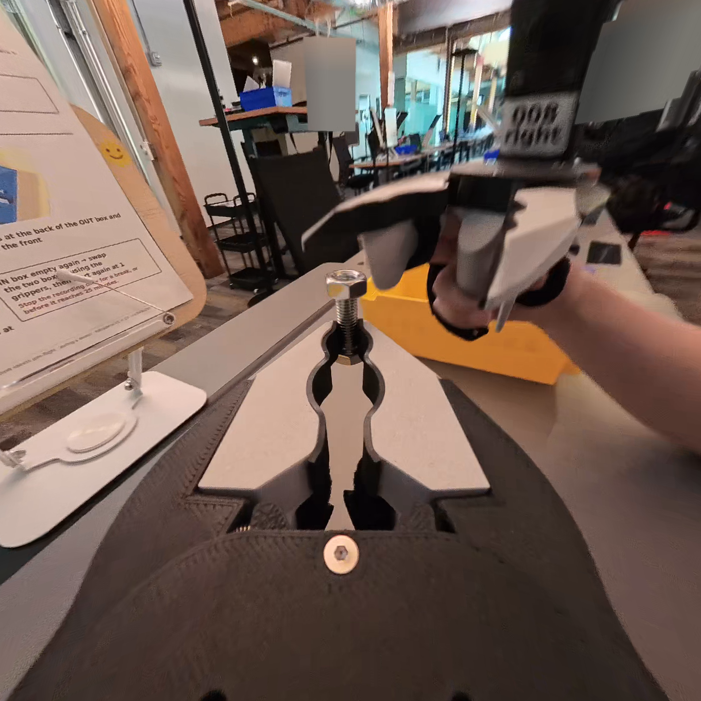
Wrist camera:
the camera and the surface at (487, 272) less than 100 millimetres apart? no
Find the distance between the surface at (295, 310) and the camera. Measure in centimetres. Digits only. 63.2
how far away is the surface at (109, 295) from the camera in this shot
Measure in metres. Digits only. 0.294
